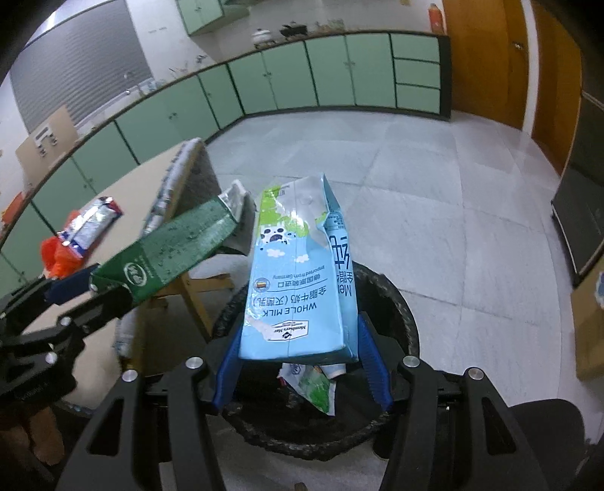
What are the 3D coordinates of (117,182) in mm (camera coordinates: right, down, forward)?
(-533, -217, 489)

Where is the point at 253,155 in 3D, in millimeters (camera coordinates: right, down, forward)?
(-347, -724, 1523)

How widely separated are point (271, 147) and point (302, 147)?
0.246 metres

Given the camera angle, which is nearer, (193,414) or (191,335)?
(193,414)

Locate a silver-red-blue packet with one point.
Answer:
(93, 223)

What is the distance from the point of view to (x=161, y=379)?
68 millimetres

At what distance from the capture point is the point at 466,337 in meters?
0.529

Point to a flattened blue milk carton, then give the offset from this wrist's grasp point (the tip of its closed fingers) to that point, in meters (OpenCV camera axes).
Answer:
(298, 272), offset (-0.003, -0.029, -0.016)

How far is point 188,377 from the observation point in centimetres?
6.7

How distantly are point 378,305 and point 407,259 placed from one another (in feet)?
1.434

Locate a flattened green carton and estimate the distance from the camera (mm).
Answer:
(174, 249), 133 mm

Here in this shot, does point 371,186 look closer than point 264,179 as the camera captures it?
Yes

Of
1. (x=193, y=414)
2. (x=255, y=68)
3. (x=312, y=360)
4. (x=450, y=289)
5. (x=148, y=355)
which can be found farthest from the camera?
(x=255, y=68)

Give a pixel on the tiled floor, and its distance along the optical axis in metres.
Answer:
(434, 212), 0.849 metres

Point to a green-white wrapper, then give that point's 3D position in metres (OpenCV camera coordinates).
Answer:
[315, 389], at (0.032, 0.305, 0.472)

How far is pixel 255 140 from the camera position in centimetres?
172.9

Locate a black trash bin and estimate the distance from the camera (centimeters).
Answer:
[406, 317], 32.9 centimeters

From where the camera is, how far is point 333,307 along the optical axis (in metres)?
0.097

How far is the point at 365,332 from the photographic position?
0.320ft

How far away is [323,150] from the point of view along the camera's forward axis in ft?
4.409

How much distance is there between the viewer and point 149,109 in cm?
130.1

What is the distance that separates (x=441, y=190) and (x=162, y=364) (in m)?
1.388
